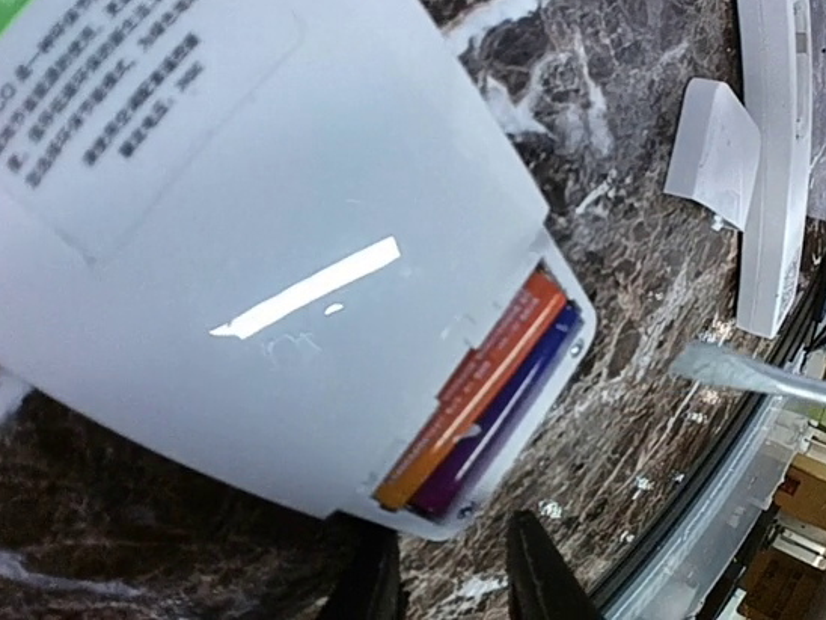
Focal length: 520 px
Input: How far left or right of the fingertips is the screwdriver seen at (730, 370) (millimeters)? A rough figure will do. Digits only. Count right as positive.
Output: +37
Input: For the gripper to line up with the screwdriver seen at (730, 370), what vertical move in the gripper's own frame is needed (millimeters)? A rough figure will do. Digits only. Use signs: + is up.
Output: +47
